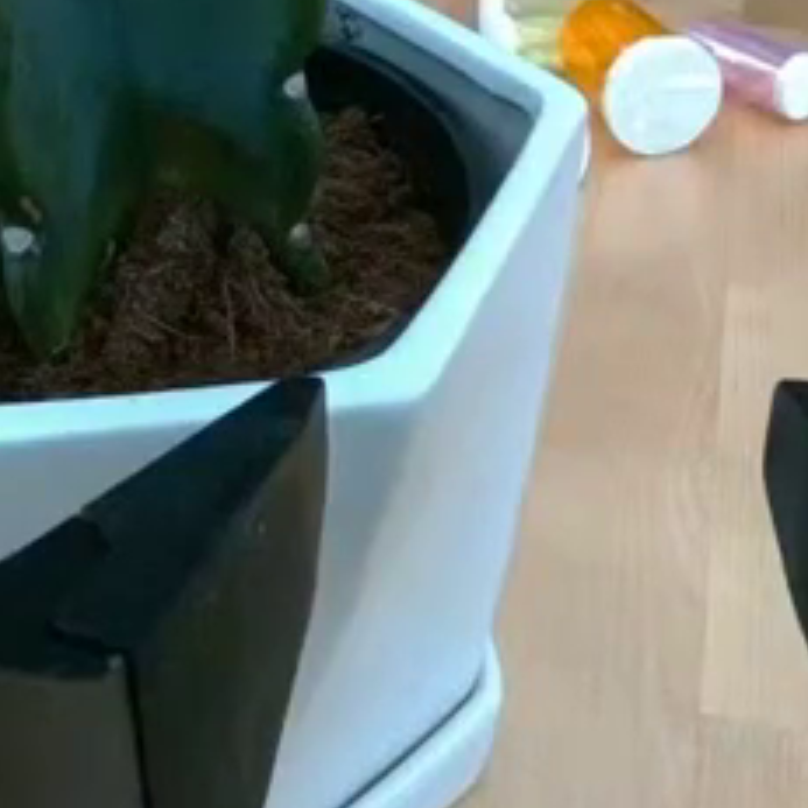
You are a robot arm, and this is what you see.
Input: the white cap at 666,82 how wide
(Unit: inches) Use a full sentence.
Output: The span of the white cap at 666,82 from edge to edge is 1.8 inches.
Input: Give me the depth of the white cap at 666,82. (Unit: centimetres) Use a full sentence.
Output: Measured from the camera, the white cap at 666,82 is 42.5 centimetres away.
